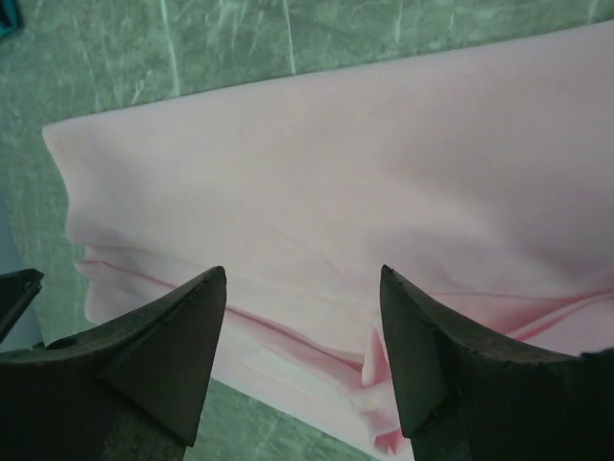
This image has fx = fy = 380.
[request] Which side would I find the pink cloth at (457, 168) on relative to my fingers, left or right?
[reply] Right
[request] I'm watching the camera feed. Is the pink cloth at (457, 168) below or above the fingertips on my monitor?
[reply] Above
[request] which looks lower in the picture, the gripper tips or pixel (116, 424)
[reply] Pixel (116, 424)
